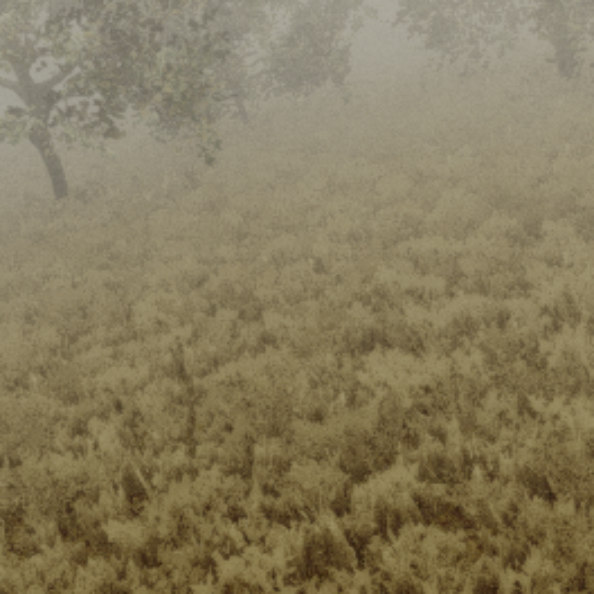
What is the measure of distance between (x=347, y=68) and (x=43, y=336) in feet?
47.8

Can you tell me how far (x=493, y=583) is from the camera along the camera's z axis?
5224 mm

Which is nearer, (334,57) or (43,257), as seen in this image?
(43,257)

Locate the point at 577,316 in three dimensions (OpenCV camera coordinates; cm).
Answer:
(271, 10, 775)

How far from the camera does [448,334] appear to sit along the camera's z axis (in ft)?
26.9

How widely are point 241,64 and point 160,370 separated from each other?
43.7ft

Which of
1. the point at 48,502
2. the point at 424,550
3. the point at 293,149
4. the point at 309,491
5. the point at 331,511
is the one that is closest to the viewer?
the point at 424,550

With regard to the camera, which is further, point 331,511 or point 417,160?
point 417,160

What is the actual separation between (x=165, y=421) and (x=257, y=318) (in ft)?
9.56

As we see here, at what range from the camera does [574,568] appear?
4.94 meters

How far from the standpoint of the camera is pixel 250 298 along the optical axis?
33.4 feet

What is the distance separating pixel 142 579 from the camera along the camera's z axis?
5.73m

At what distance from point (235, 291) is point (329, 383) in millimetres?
2860

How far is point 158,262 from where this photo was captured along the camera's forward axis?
1202 cm

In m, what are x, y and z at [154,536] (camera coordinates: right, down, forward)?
(-1.12, 1.75, 5.84)

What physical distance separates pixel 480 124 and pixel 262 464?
40.5ft

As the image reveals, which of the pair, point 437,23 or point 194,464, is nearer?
point 194,464

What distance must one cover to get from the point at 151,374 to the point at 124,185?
11137mm

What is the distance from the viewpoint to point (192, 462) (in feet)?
22.6

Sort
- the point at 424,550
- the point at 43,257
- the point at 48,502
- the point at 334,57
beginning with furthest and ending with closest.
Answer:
the point at 334,57 > the point at 43,257 > the point at 48,502 > the point at 424,550

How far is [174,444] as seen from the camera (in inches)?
285

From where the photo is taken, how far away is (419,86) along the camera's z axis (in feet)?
79.3

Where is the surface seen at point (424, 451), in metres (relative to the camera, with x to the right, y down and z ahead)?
(0.98, 1.17, 6.40)
